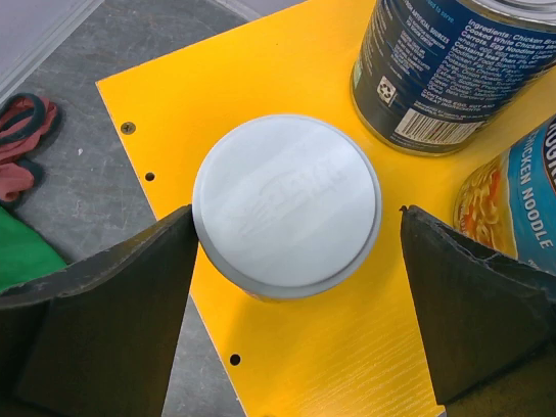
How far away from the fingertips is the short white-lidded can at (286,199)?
0.8 inches

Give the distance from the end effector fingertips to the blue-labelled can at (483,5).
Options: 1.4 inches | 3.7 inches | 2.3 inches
3.7 inches

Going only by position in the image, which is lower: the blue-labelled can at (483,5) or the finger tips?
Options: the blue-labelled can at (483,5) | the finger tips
the finger tips

